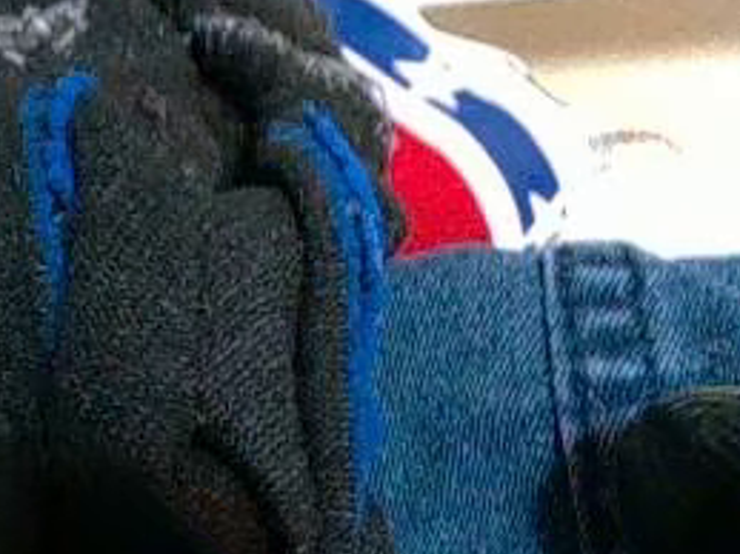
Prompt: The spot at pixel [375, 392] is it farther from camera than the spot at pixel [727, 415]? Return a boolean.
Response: True

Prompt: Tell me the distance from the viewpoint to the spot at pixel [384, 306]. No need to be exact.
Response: 12 centimetres

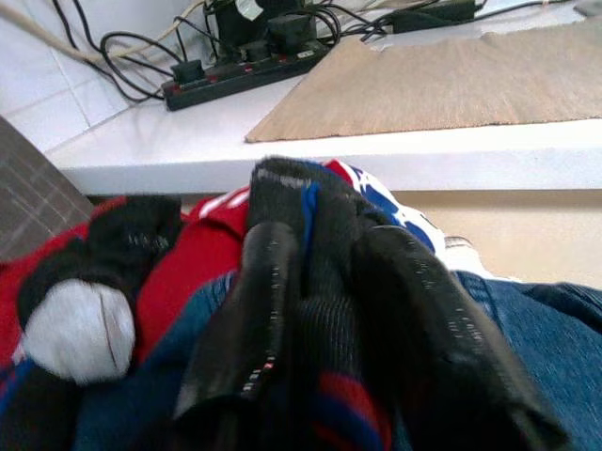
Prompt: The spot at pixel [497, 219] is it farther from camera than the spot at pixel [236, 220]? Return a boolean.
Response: True

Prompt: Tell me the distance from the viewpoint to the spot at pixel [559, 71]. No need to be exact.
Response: 35 centimetres

